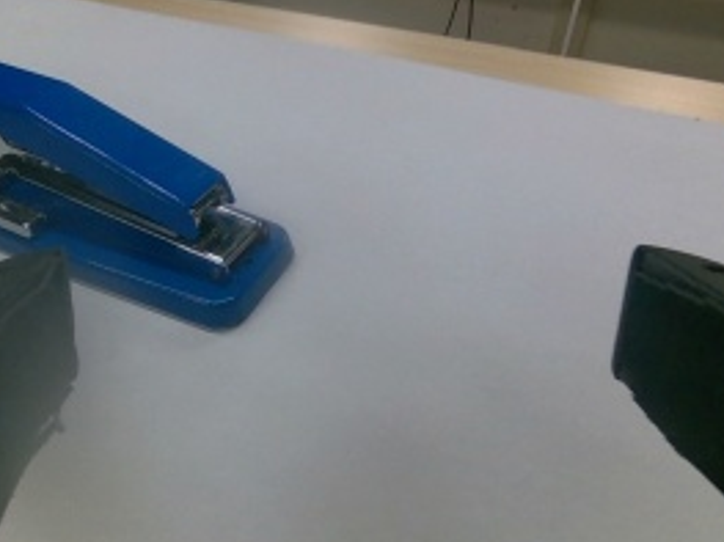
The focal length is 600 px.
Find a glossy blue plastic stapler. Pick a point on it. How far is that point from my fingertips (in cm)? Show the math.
Where the fingertips would meet: pixel (338, 265), depth: about 11.2 cm
Glossy blue plastic stapler: pixel (94, 191), depth: about 21.6 cm
Ahead = object depth - fingertip depth = 21.6 - 11.2 = 10.4 cm
Right of the fingertips: about -8.0 cm
Down from the fingertips: about -2.1 cm
Total distance = sqrt(ahead^2 + right^2 + down^2) = sqrt(10.4^2 + (-8.0)^2 + (-2.1)^2) = 13.3 cm
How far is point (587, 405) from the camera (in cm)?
17.0
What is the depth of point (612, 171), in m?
0.26
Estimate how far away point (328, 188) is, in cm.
25.7
